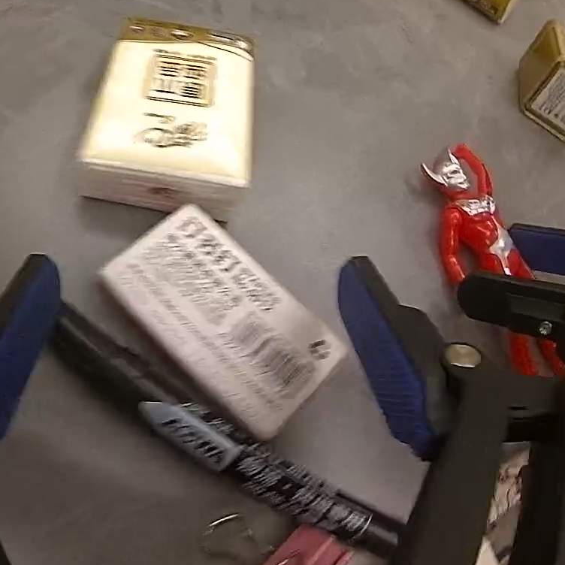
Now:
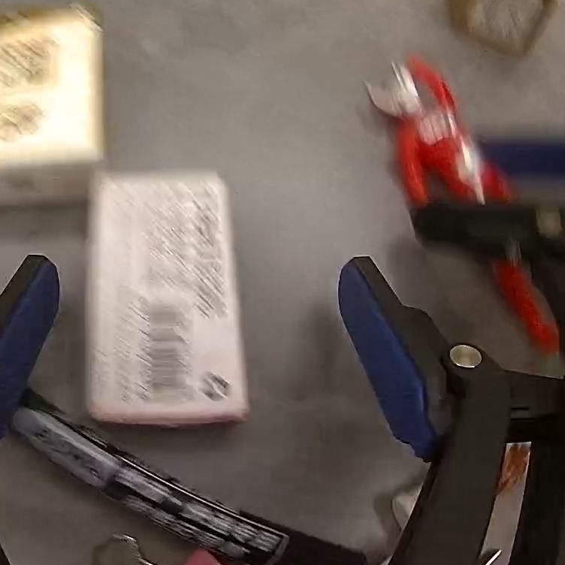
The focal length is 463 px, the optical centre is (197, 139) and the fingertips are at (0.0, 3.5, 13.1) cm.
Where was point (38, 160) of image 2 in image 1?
[190, 174]
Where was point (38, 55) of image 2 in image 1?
[195, 72]
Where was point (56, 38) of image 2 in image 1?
[213, 60]
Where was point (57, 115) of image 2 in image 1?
[211, 135]
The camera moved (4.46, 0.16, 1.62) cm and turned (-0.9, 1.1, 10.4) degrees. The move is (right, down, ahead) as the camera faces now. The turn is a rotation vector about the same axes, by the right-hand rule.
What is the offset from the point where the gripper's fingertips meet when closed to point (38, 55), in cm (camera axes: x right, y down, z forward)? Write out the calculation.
Same point in image 1: (195, 72)
Lens distortion: small
Corrected for the turn = (195, 72) rotated by (0.9, -1.1, -10.4) degrees = (173, 67)
Parallax in x = 173 - 38 = 135 px
Pixels from centre = 173 - 197 = -24 px
Depth = (focal length · move right - pixels from centre · move ahead) / parallax = (463 · 4.46 - (-24) · 1.62) / 135 = (2064.98 - (-38.88)) / 135 = 2103.86 / 135 = 15.6 cm
Right of the camera ≈ -5.7 cm
Down from the camera ≈ -3.0 cm
From the fingertips = (right, down, depth) - fingertips = (-5.7, -3.0, 15.6) - (0.0, 3.5, 13.1) = (-5.7, -6.5, 2.5) cm
Between the fingers? no
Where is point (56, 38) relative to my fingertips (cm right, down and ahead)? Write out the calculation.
Same point in image 1: (213, 60)
Lens distortion: small
Corrected for the turn = (213, 60) rotated by (0.9, -1.1, -10.4) degrees = (189, 52)
Parallax in x = 189 - 56 = 133 px
Pixels from centre = 189 - 197 = -8 px
Depth = (focal length · move right - pixels from centre · move ahead) / parallax = (463 · 4.46 - (-8) · 1.62) / 133 = (2064.98 - (-12.96)) / 133 = 2077.94 / 133 = 15.6 cm
Right of the camera ≈ -5.0 cm
Down from the camera ≈ -3.6 cm
From the fingertips = (right, down, depth) - fingertips = (-5.0, -3.6, 15.6) - (0.0, 3.5, 13.1) = (-5.0, -7.1, 2.5) cm
Between the fingers? no
